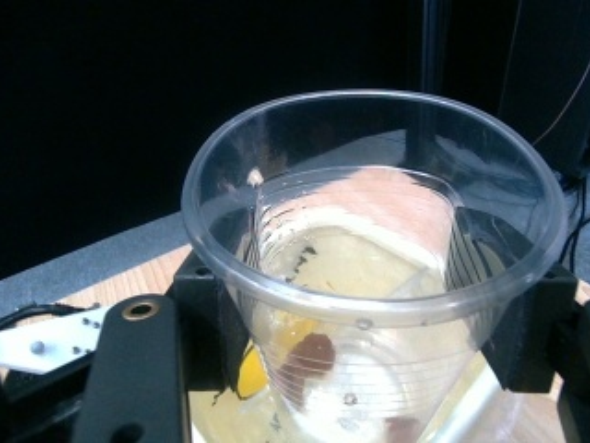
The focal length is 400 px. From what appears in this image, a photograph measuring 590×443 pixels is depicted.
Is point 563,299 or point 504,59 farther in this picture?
point 504,59

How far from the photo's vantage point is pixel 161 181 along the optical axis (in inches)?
49.48

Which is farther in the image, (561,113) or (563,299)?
(561,113)

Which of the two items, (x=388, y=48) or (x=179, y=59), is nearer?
(x=179, y=59)

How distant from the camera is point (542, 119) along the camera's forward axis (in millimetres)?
1216

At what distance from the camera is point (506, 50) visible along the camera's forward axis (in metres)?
1.155

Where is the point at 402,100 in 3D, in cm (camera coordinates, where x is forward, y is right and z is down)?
(11.1, 3.0, -3.4)

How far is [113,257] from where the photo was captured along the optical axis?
132.2cm

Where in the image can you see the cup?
[367, 277]

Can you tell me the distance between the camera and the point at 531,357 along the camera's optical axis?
0.076 metres

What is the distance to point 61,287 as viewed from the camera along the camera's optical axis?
1250 mm

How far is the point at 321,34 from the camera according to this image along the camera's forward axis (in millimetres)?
1228

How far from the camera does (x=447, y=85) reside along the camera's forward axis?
1350mm

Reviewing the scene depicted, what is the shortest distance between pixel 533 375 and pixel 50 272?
1494mm

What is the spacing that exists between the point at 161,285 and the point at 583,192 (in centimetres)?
149.0

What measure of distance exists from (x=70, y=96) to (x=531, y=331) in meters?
1.174

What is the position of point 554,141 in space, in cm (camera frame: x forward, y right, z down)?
(129.1, 86.6, -26.8)

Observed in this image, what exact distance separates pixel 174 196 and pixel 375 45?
829mm
